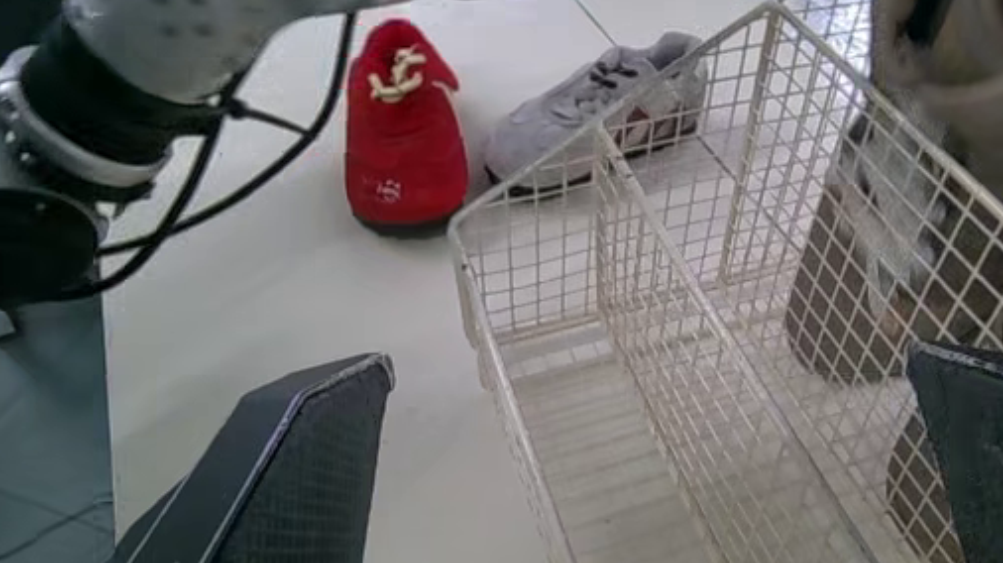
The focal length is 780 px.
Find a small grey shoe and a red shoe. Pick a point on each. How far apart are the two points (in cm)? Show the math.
Small grey shoe: pixel (665, 113), depth ≈ 49.4 cm
Red shoe: pixel (405, 143), depth ≈ 45.5 cm
Gap across the image ≈ 15.9 cm
Depth gap = 49.4 - 45.5 = 3.9 cm
Distance = √(gap across the image² + depth gap²) = √(15.9² + 3.9²) = 16.4 cm
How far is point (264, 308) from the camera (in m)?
0.419
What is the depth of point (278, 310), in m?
0.419
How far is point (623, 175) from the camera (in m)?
0.298
